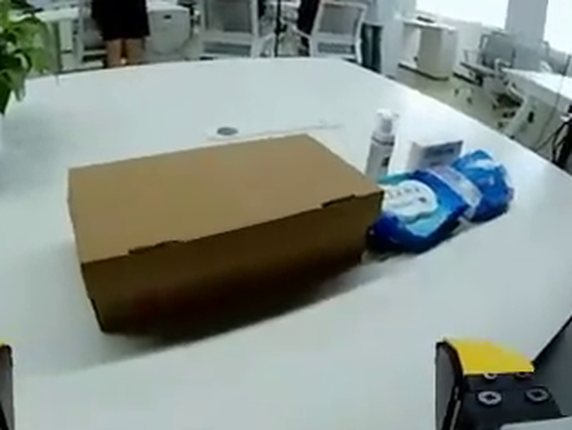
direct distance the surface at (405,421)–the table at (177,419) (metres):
0.182
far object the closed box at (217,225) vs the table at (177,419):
closed box
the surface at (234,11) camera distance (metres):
2.495
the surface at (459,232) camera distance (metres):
0.508
